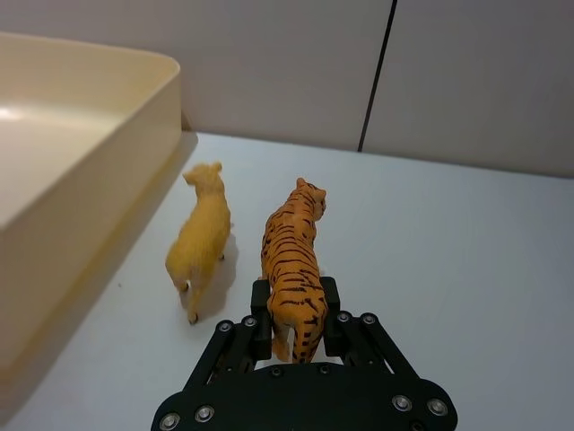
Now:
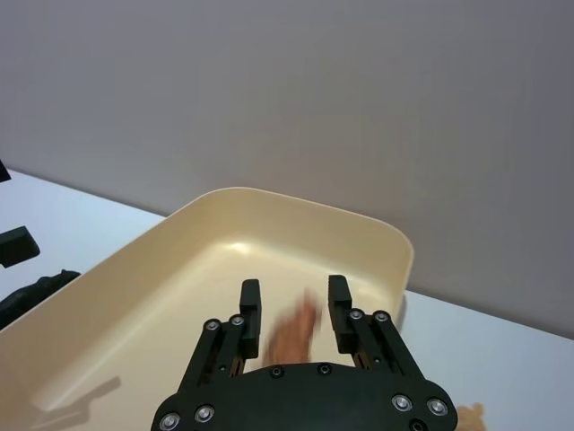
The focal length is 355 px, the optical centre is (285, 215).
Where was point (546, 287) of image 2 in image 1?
[309, 100]
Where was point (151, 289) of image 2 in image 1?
out of view
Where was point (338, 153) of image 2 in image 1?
out of view
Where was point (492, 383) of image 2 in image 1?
[266, 184]
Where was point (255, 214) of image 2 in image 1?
[15, 67]
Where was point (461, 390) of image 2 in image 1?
[236, 191]
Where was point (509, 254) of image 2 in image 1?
[274, 70]
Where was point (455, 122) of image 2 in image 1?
out of view
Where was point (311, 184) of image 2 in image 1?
[69, 17]
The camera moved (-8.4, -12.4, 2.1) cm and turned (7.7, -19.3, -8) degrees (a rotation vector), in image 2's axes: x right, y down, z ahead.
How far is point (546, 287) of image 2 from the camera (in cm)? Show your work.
In image 1: (309, 100)
Lens distortion: small
With the camera's turn undone = (309, 100) rotated by (-7.7, 19.3, 8) degrees = (448, 157)
Shift in y = 157 − 287 = -130 px
Pixels from centre = 157 − 215 = -58 px
Depth = (focal length × move down − pixels from centre × move ahead) ÷ shift = (355 × (-12.4) − (-58) × 2.1) ÷ (-130) = (-4402 − (-121.8)) ÷ (-130) = -4280.2 ÷ (-130) = 32.9 cm
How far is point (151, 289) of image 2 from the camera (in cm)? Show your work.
In image 1: out of view, so can't triangulate
Depth by eye ≈ 36.6 cm
